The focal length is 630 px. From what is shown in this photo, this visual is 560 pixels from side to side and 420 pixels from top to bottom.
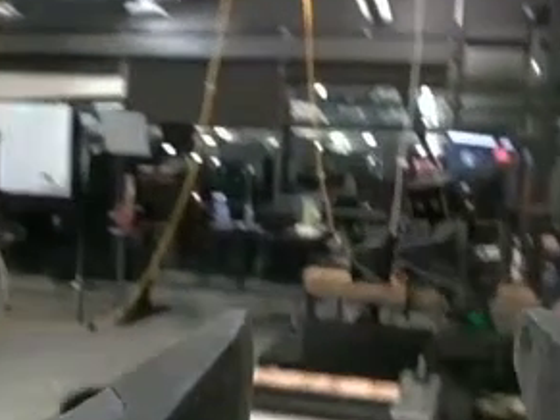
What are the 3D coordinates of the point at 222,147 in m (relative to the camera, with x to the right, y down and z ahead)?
(-0.431, -0.477, 4.866)

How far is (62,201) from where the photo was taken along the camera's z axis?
209.71 inches

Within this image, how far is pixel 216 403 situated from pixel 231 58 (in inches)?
193.54

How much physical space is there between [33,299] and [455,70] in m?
3.887

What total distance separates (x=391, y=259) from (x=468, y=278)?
8.1 cm

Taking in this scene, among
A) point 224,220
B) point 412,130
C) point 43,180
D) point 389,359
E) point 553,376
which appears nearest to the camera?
point 553,376

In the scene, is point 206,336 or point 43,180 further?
point 43,180

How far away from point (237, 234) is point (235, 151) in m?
0.646

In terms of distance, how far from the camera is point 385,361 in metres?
1.971

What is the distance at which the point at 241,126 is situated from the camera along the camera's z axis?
15.774 ft

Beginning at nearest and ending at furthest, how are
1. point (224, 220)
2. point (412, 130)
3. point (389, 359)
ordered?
point (389, 359)
point (412, 130)
point (224, 220)

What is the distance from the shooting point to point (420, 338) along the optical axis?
1.975 m

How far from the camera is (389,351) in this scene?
6.468ft

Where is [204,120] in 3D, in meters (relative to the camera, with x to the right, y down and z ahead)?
(-0.567, -0.688, 4.905)

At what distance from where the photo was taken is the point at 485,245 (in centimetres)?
58.7

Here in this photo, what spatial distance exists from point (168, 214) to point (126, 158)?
66.2 centimetres

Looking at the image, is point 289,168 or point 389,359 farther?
point 289,168

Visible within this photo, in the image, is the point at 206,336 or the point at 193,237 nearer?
the point at 206,336

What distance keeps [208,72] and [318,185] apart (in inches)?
48.89

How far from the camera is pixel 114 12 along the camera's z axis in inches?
201.94

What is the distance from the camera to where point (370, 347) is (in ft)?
6.546

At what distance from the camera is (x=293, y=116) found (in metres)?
4.705

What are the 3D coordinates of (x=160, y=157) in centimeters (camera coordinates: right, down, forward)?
(-92.4, -41.2, 500.5)
